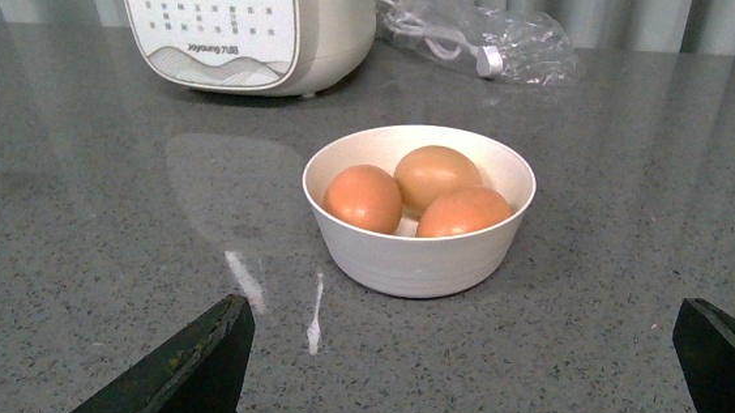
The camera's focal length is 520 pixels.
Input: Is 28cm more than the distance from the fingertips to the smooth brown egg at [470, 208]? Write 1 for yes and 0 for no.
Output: 1
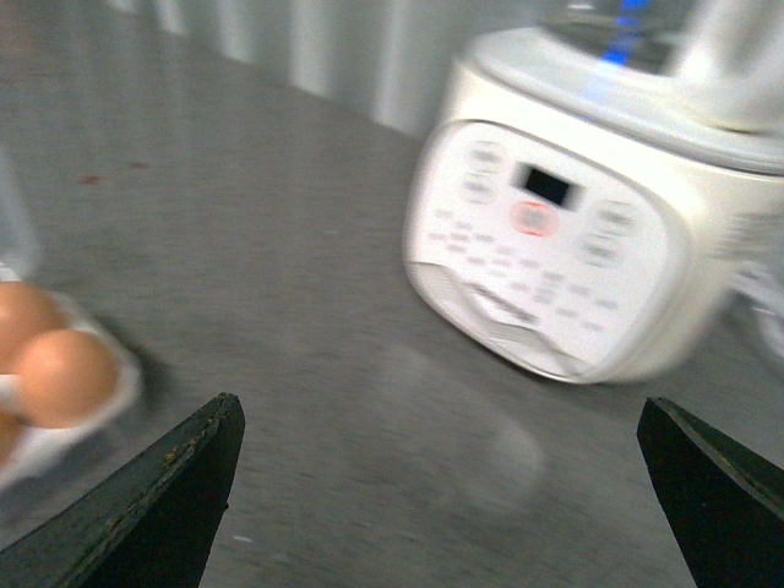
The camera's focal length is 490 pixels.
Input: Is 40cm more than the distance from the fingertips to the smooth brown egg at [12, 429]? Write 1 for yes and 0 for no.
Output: 1
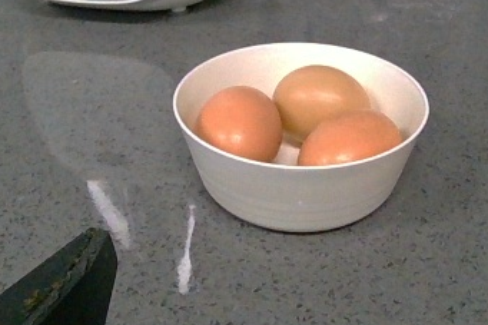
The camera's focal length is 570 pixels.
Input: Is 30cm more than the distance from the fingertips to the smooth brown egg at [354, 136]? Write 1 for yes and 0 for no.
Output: 1
